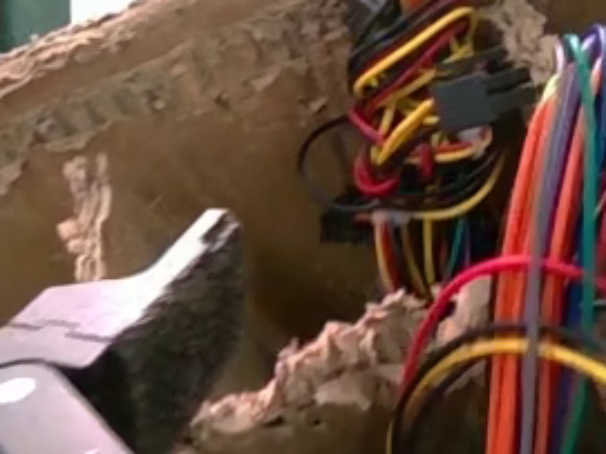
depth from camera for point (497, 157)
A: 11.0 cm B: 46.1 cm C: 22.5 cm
C

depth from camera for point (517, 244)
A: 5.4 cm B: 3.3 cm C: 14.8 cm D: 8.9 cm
C

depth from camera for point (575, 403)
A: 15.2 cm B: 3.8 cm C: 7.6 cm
A

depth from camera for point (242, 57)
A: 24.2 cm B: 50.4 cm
A

